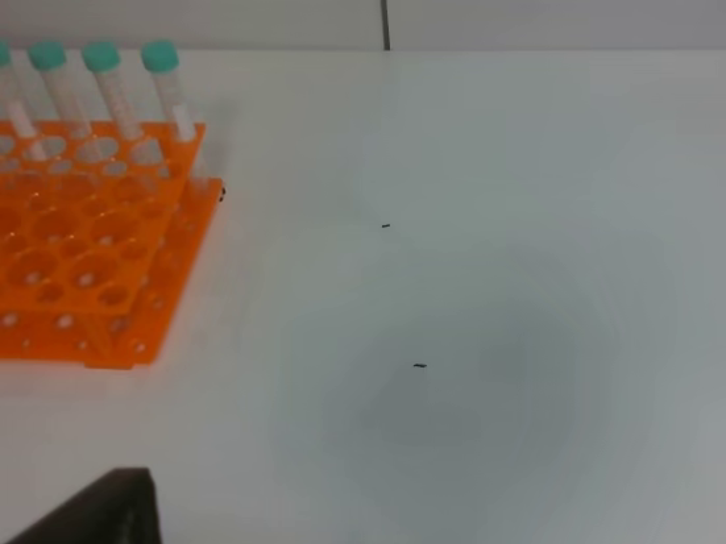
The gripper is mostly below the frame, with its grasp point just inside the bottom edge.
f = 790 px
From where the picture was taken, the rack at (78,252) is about 471 mm away.
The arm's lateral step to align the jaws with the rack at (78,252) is 203 mm left.
